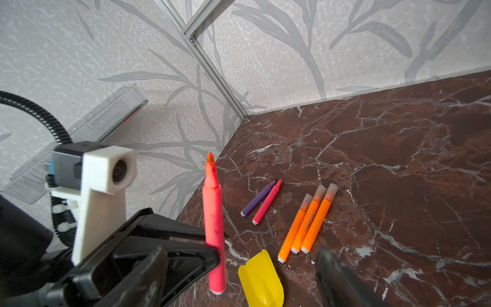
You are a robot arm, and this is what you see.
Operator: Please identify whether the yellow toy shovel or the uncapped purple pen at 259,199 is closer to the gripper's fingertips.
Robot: The yellow toy shovel
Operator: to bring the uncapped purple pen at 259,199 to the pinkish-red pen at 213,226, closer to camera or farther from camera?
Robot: Closer
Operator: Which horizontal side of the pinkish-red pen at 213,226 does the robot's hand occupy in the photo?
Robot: Right
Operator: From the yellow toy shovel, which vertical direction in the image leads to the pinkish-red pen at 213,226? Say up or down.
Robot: Up
